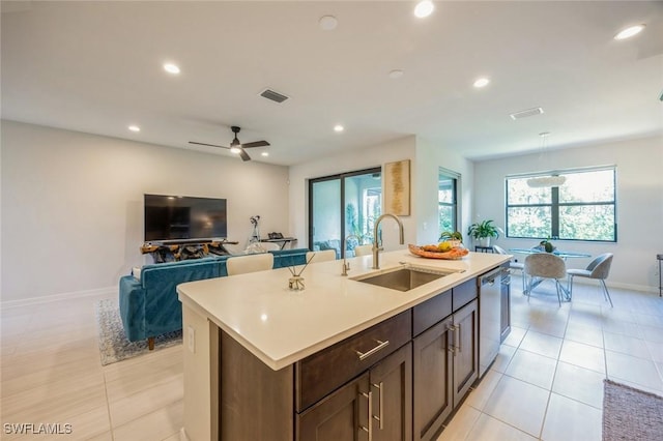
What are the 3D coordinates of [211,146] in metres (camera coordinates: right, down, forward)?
(-2.28, -1.41, 4.91)

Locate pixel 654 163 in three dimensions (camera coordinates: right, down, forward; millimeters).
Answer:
(5577, -994, 4465)

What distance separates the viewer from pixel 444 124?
12.8 ft

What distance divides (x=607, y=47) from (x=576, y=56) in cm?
19

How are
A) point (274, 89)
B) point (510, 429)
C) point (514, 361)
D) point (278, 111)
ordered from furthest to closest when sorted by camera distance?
point (278, 111), point (274, 89), point (514, 361), point (510, 429)

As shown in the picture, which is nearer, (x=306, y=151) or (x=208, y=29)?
(x=208, y=29)

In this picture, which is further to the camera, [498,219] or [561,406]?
[498,219]

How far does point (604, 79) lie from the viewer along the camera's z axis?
8.62ft

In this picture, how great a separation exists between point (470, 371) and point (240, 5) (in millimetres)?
2997

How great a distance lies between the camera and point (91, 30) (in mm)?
1960

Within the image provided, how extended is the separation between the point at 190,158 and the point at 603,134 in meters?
7.58

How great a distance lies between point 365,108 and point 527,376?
323cm

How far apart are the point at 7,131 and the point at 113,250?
85.6 inches

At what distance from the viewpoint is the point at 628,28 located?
75.9 inches

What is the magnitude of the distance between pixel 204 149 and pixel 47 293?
3423 mm

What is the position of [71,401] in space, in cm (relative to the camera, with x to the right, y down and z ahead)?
(-189, 131, 188)

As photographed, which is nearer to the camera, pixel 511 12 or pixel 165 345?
pixel 511 12

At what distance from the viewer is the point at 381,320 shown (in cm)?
107

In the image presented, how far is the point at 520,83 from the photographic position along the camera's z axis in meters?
2.70

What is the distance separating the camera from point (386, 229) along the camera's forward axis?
4.77 metres

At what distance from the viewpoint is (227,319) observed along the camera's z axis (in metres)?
1.04

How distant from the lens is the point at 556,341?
9.04 feet

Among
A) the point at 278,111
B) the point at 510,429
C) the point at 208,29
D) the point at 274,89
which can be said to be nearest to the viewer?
the point at 510,429
